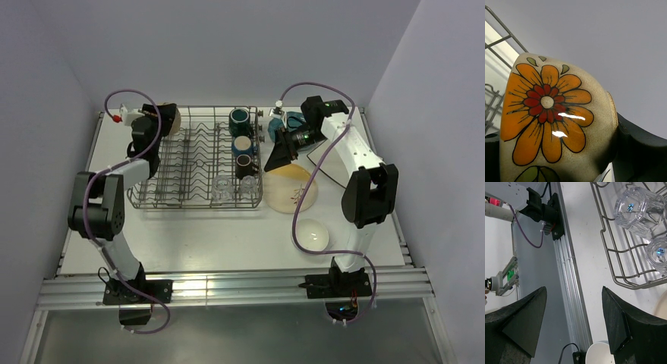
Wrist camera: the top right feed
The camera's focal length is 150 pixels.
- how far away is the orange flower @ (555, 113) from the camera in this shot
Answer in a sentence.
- The orange flower @ (555, 113) lies at roughly 7.7cm from the camera.
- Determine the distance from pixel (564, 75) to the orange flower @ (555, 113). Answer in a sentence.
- From pixel (564, 75) to the orange flower @ (555, 113) it is 2.5cm.
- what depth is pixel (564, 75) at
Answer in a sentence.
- The camera sees pixel (564, 75) at a depth of 8.9cm.
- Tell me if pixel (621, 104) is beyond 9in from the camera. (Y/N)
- Y.
